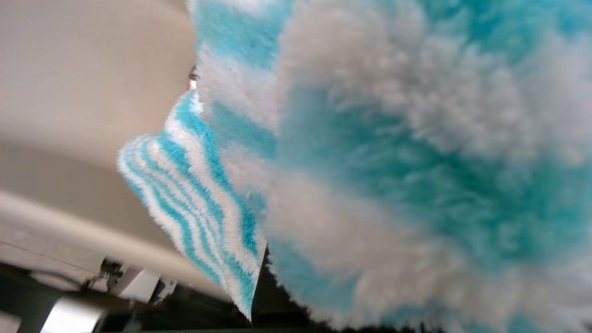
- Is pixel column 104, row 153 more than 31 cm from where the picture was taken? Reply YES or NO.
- YES
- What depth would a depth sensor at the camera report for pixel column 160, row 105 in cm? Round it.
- Looks like 41 cm.
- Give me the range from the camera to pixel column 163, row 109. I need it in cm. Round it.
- Close to 41 cm.
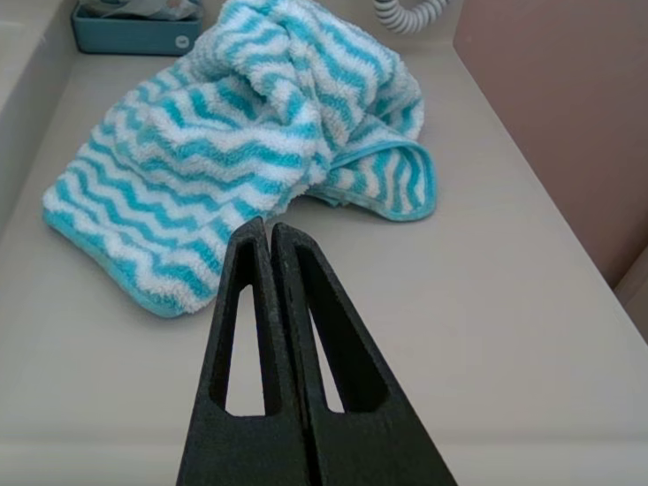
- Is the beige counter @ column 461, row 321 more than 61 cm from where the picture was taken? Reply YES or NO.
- NO
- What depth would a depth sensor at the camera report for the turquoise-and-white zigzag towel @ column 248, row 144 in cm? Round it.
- Looks like 30 cm.
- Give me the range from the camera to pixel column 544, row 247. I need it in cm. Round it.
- Close to 39 cm.
